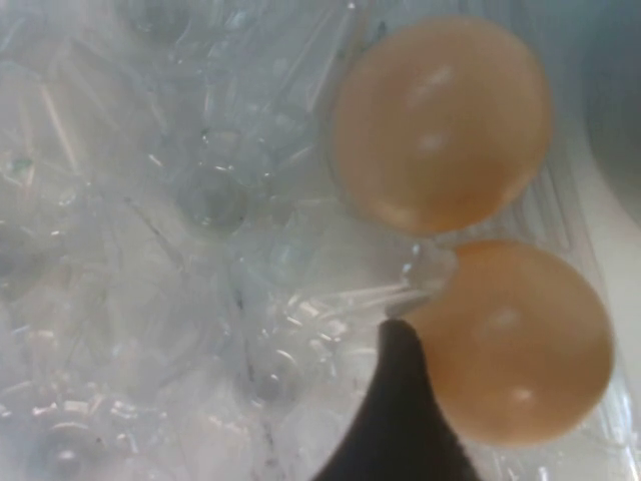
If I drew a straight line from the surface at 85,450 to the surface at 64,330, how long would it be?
about 3.0 cm
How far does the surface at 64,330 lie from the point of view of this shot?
about 15.0 cm
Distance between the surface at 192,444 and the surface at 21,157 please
about 8.2 cm
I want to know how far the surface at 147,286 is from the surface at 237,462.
about 5.1 cm
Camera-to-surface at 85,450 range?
about 15.0 cm
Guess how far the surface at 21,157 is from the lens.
about 14.7 cm
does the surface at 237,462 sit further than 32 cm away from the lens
no
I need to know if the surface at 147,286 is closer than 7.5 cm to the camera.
no
